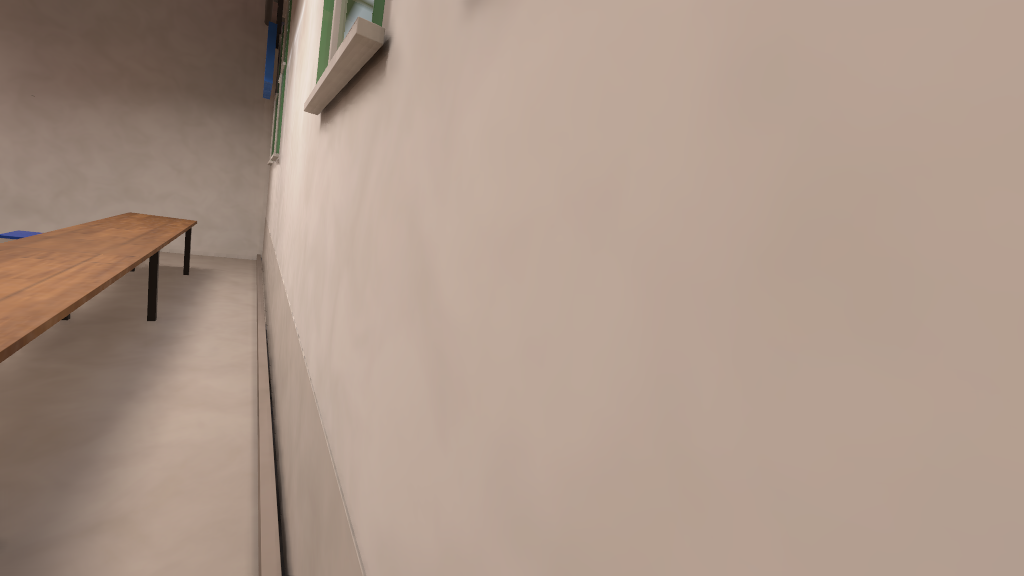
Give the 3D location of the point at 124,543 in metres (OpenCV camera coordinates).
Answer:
(-1.507, 0.994, 1.473)

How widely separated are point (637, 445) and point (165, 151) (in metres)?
8.667

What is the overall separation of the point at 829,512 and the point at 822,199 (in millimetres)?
126

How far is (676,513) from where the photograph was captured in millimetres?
201

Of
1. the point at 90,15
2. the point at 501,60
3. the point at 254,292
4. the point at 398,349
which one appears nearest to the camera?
the point at 501,60

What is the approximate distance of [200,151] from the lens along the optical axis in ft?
21.245

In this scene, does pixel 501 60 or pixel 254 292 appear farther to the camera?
pixel 254 292

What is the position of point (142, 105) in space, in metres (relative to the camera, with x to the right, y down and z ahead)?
(-5.832, -2.881, 5.979)

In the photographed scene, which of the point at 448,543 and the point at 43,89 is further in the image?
the point at 43,89

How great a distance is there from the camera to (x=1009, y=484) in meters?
0.116

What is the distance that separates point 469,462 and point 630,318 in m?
0.245

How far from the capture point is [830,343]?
153mm

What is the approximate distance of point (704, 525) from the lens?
0.189m

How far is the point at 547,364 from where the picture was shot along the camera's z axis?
0.963 feet

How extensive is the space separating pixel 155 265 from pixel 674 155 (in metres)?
4.729

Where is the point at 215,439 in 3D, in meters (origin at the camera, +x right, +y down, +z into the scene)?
(-1.679, 0.858, 2.145)

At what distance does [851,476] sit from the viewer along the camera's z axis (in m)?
0.145

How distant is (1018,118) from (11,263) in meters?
3.616

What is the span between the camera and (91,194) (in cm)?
589.6

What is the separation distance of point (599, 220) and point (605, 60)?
0.370ft

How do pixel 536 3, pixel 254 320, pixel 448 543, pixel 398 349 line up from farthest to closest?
pixel 254 320, pixel 398 349, pixel 448 543, pixel 536 3

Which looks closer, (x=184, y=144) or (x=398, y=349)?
(x=398, y=349)

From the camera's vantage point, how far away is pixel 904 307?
0.136 metres
